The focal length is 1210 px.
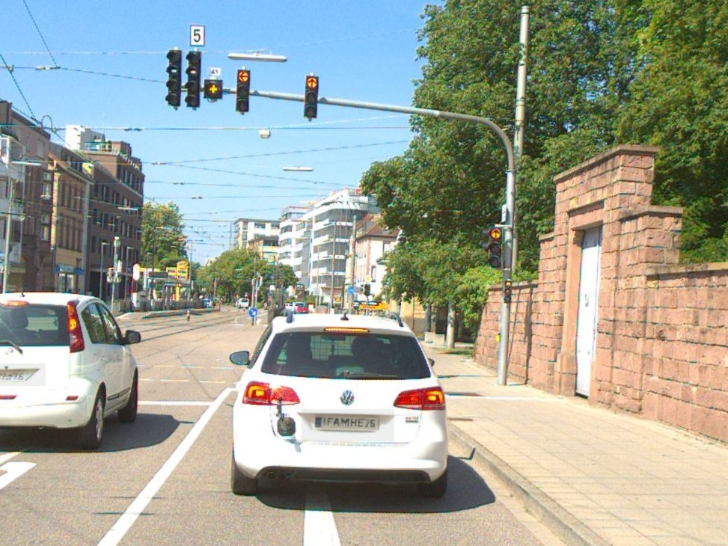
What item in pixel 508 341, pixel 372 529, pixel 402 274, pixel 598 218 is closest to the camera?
pixel 372 529

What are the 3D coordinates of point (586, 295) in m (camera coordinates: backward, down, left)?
(-21.71, 0.38, -3.99)

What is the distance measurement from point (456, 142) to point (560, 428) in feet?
68.8

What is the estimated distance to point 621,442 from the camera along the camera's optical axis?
13.2m

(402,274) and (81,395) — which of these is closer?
(81,395)

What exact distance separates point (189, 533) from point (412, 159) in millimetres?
29524

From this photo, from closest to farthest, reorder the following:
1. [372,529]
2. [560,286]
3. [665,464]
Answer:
[372,529], [665,464], [560,286]

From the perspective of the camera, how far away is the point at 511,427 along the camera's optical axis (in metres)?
14.7

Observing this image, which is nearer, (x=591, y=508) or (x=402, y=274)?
(x=591, y=508)

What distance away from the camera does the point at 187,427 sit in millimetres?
14447

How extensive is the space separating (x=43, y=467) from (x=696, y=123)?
16.8 m

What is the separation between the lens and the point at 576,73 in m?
36.4

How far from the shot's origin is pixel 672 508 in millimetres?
8884

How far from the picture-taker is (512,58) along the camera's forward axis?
36.9 metres

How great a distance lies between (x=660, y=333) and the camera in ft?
54.0

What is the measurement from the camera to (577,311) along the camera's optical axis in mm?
22462

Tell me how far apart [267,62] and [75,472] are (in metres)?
25.8

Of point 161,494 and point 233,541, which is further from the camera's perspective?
point 161,494

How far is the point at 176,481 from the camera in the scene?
10.4m

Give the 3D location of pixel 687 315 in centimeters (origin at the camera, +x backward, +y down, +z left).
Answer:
(-1529, 51, -407)

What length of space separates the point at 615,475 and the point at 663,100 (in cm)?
1560

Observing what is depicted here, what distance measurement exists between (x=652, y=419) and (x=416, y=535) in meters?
8.57

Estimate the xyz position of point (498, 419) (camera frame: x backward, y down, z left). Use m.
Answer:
(-15.69, 1.82, -1.74)
